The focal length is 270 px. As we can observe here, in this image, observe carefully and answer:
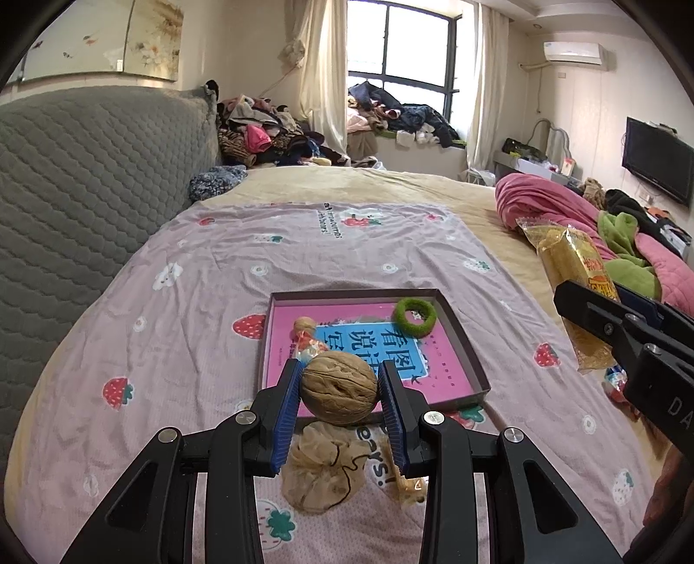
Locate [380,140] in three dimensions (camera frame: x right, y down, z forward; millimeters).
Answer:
(382, -1606, 2398)

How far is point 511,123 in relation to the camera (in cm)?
220.0

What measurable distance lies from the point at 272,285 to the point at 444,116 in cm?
356.3

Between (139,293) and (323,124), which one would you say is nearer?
(139,293)

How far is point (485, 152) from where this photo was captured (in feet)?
7.761

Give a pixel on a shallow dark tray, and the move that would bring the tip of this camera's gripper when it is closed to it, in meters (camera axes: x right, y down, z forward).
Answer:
(466, 344), offset (0.192, 0.039, 0.251)

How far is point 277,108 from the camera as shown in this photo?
1.881 m

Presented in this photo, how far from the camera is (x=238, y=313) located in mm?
441

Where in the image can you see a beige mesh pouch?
(322,467)

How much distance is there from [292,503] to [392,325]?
31.2 centimetres

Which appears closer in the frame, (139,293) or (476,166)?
(139,293)

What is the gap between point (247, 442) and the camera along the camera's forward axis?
0.220 feet

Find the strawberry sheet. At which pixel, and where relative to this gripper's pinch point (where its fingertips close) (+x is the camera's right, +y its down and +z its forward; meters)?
(195, 303), offset (-0.273, -0.023, 0.315)

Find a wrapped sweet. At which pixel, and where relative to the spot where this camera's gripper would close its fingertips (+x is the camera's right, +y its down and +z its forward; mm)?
(309, 346), offset (-42, 28, 203)

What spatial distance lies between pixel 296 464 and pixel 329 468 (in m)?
0.034

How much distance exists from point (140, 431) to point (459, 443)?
0.366 m

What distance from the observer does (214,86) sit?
128.6 centimetres

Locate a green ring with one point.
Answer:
[414,317]

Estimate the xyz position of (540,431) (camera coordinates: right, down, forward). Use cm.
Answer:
(27.8, 18.9, 26.6)

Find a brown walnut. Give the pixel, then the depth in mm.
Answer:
[338, 387], 105 mm

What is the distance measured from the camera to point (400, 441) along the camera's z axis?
6.9 cm

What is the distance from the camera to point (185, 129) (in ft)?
2.992

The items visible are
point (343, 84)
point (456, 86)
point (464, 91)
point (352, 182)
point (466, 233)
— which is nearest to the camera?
point (466, 233)
